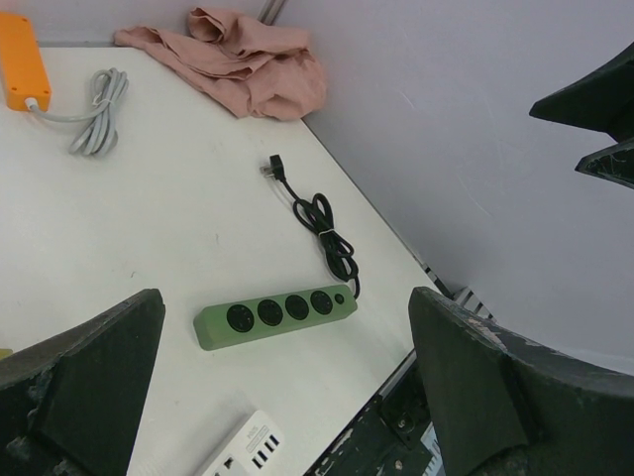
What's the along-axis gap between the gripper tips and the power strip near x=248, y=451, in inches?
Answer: 1.2 inches.
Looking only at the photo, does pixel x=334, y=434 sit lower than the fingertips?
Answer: Yes.
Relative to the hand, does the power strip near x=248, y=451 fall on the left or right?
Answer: Left.
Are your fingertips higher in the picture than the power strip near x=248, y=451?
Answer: Yes.
